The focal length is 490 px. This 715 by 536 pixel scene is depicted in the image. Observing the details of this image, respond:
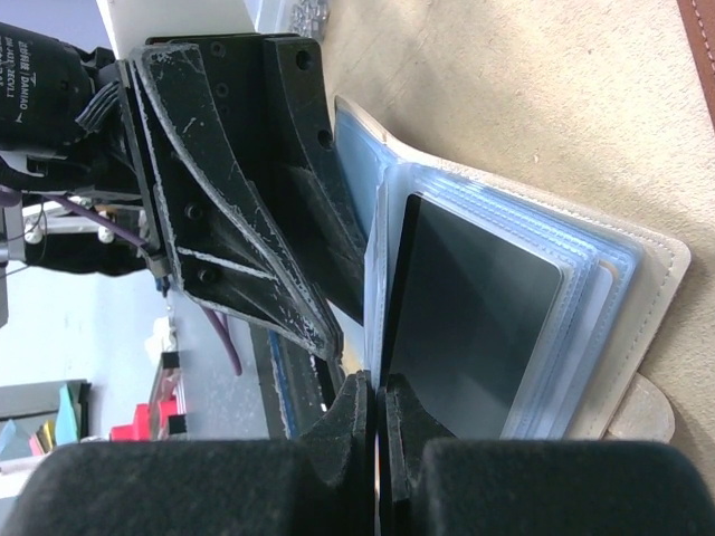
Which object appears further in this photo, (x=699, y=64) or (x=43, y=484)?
(x=699, y=64)

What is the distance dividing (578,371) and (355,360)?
0.544 feet

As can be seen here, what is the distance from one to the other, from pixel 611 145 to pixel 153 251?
0.181 m

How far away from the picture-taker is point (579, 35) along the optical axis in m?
0.151

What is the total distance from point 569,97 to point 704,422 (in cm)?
10.4

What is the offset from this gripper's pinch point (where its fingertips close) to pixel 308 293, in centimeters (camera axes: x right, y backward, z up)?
(-2.3, -3.1, 2.9)

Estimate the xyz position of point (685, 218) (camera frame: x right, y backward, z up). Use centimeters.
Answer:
(8.6, -12.2, 1.3)

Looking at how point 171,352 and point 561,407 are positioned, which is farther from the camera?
point 171,352

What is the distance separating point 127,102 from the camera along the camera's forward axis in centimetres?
18.6

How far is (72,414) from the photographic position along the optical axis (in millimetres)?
2457

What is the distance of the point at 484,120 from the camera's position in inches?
7.45

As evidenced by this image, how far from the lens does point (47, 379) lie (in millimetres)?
2606

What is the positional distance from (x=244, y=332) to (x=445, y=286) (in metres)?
0.338

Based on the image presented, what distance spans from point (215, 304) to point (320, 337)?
0.186 ft

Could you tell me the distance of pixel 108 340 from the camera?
8.986 feet

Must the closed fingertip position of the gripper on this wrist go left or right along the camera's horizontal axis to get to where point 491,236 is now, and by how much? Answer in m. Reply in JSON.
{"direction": "right", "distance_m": 0.035}

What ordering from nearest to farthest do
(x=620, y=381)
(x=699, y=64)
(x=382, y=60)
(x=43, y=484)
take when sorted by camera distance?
1. (x=43, y=484)
2. (x=699, y=64)
3. (x=620, y=381)
4. (x=382, y=60)

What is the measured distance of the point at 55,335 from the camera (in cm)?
271.1

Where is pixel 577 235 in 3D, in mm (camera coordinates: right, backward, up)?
(60, -129, 9)

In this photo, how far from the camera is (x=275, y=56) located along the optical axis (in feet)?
0.628

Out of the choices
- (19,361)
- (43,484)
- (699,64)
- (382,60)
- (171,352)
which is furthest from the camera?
(19,361)

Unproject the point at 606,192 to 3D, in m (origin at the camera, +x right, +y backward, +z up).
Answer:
(0.075, -0.143, 0.023)

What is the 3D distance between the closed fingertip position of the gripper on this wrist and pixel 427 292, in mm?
46

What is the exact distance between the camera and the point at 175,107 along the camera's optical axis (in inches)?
6.80

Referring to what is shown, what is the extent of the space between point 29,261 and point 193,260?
4.008 ft

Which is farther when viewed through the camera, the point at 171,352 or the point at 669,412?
the point at 171,352

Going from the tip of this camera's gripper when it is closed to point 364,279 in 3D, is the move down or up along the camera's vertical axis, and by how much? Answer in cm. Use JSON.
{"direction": "up", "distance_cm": 3.3}
